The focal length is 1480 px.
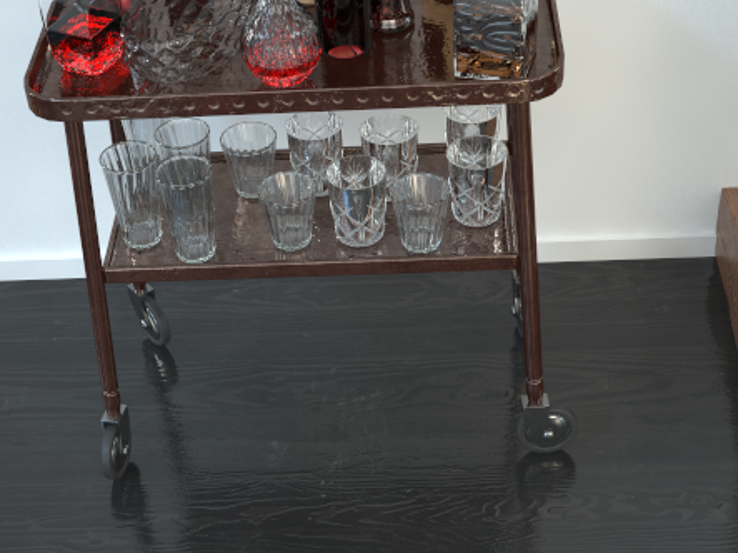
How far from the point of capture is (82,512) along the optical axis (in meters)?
2.44

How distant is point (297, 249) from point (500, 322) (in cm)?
60

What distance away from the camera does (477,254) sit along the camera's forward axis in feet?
7.44

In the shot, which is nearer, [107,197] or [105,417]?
[105,417]

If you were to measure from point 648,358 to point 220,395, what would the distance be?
2.55 feet

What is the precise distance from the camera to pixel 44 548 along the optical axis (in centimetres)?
238

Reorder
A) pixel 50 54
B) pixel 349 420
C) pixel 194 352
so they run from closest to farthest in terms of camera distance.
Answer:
pixel 50 54
pixel 349 420
pixel 194 352

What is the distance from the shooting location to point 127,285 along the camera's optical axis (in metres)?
2.73

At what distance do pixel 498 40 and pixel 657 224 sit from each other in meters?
0.94

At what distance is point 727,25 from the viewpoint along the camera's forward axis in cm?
261

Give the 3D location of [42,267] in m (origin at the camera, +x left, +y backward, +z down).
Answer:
(0.65, -2.94, -0.02)

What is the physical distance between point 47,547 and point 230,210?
2.06 feet

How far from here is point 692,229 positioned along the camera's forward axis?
9.43ft

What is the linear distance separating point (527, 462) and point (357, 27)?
81cm

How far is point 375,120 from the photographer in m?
2.39

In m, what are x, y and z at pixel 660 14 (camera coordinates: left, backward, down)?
(-0.50, -2.60, -0.45)

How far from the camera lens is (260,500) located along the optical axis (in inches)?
96.2

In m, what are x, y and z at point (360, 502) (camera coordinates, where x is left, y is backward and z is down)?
(0.01, -2.43, 0.37)

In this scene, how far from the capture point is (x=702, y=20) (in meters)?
2.60

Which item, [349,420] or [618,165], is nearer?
[349,420]

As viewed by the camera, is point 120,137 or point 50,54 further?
point 120,137

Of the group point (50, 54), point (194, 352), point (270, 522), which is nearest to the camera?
point (50, 54)

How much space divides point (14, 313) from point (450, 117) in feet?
3.26
